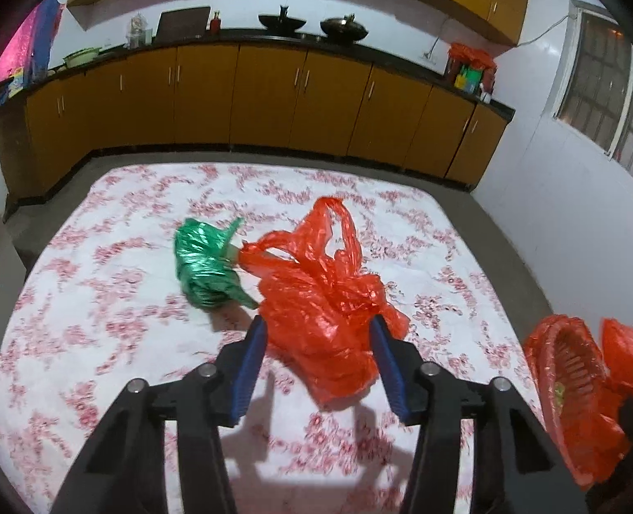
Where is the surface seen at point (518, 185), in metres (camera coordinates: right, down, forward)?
(1.441, -0.516, 1.333)

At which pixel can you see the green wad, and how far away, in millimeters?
[206,267], 166 millimeters

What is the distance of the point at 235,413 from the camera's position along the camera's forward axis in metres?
0.062

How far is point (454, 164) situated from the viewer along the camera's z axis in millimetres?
1624

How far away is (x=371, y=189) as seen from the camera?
0.356 meters

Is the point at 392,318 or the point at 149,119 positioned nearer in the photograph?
the point at 392,318

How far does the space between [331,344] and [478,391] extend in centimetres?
8.0

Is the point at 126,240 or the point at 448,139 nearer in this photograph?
the point at 126,240

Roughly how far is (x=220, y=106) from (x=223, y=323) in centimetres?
148.3

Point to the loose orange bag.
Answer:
[321, 295]

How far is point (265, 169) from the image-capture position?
0.343 meters

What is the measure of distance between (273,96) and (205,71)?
441mm

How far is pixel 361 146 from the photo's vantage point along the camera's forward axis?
1.514 meters

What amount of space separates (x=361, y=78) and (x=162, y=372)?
1564 millimetres

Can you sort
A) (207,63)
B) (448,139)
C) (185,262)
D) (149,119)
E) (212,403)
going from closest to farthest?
(212,403)
(185,262)
(207,63)
(149,119)
(448,139)

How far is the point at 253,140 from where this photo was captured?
141.1 centimetres

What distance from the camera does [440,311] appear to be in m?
0.219

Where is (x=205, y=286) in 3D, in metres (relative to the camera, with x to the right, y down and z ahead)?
(-0.074, 0.020, 0.158)

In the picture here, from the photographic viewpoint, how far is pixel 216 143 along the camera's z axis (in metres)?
1.405
